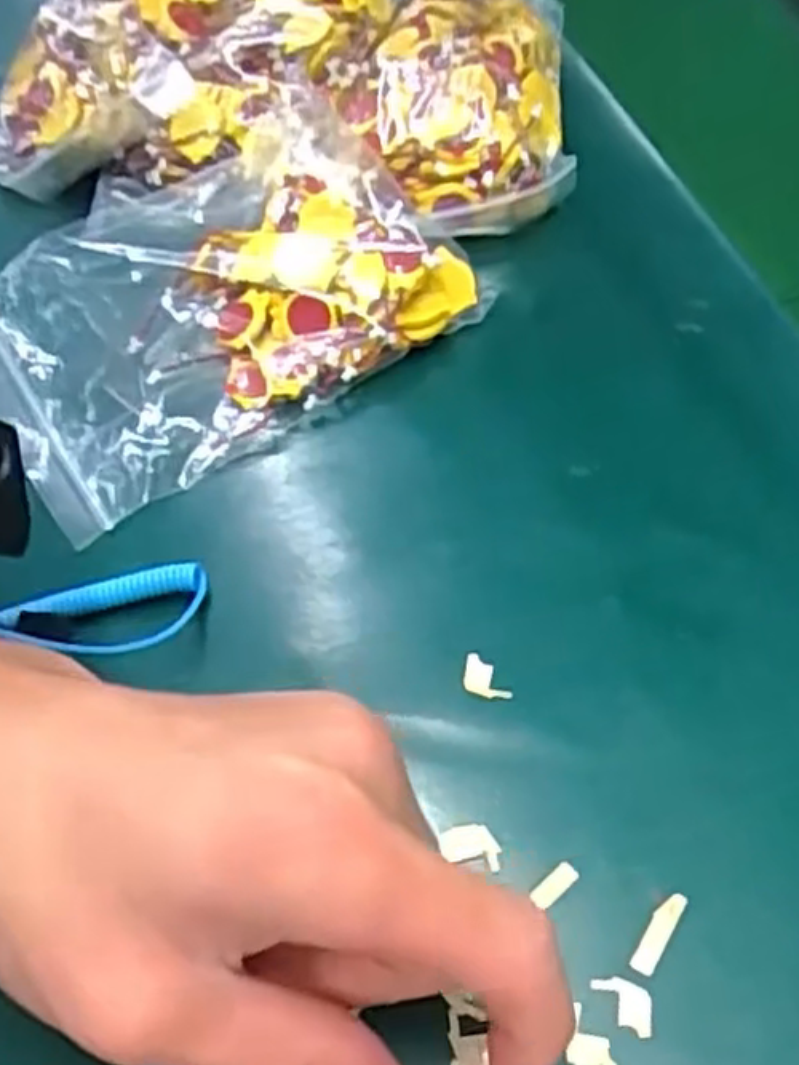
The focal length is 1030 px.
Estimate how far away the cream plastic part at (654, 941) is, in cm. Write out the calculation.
Edge pixels: (680, 893), (639, 975)
Real size ≈ 2.3 cm
Size in pixels = √((680 − 639)² + (975 − 893)²) = 92 px
Distance = focal length × real size ÷ size in pixels = 1030 × 2.3 ÷ 92 = 25.8 cm
